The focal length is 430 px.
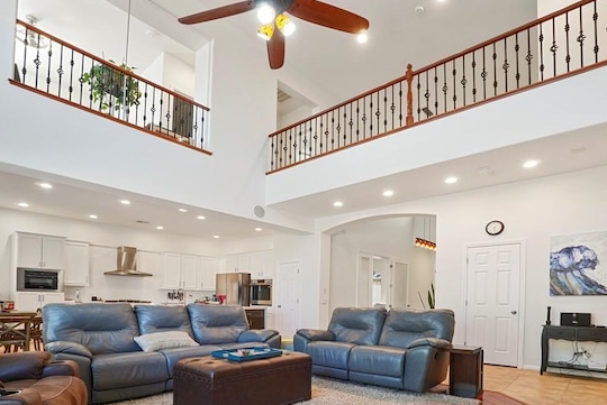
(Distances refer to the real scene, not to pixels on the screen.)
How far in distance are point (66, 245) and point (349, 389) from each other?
24.0 feet

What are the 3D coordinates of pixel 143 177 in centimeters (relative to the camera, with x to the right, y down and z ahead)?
(-225, -35, 611)

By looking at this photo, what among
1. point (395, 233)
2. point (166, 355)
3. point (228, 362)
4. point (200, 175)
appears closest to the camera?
point (228, 362)

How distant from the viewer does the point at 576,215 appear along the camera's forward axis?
19.5ft

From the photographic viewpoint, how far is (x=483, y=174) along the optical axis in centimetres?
612

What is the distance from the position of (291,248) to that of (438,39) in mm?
5111

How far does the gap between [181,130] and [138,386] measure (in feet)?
15.8

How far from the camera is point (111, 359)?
4.03 metres

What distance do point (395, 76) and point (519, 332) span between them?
220 inches

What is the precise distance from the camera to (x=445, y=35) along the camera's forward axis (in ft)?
25.3

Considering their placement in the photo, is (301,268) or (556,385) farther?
(301,268)

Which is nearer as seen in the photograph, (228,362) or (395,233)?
(228,362)

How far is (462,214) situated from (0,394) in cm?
649

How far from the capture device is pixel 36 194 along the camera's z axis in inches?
286

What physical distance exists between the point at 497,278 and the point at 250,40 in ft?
19.7

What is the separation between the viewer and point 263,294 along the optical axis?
10178 millimetres

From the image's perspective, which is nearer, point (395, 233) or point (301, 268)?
point (301, 268)

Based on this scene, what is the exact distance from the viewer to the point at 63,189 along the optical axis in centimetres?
672

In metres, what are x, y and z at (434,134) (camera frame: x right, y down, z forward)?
(1.74, -0.91, 5.70)

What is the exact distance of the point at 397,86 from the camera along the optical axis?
370 inches

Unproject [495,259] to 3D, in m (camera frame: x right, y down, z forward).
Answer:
(2.97, 0.89, 6.62)

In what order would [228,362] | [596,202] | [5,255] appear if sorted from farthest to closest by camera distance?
[5,255]
[596,202]
[228,362]

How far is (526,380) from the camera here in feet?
17.3
